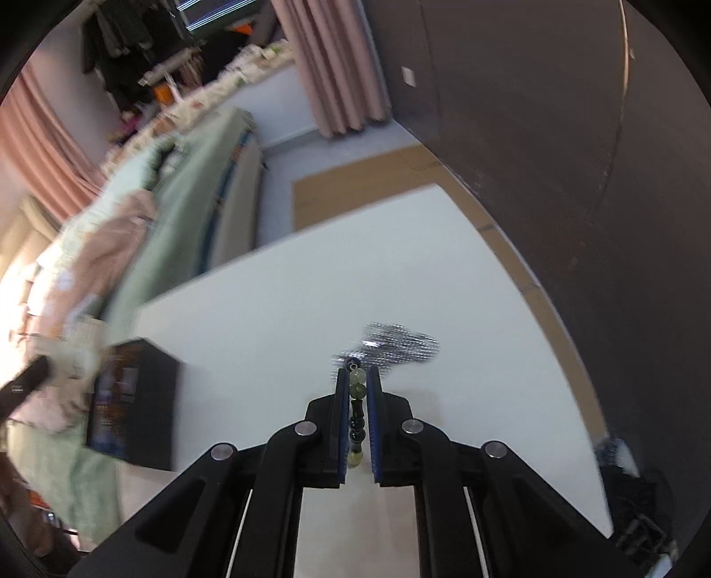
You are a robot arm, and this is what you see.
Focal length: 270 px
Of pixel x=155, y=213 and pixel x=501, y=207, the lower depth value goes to pixel x=155, y=213.
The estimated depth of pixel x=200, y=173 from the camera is 64 centimetres.
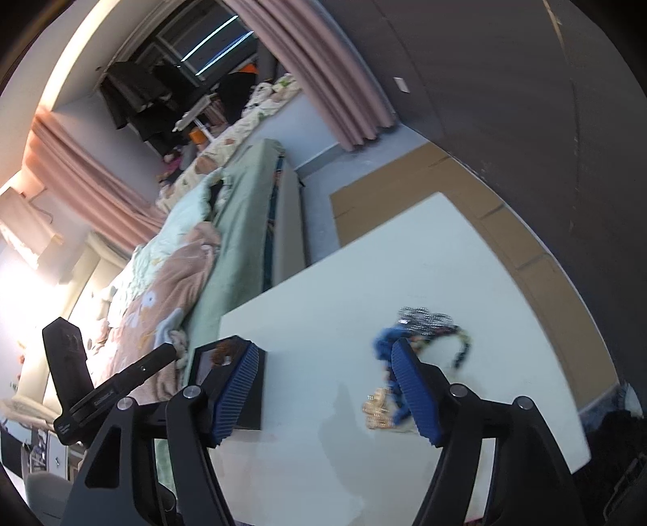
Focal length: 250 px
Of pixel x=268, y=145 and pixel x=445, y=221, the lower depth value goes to pixel x=445, y=221.
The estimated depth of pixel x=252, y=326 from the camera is 39 centimetres.
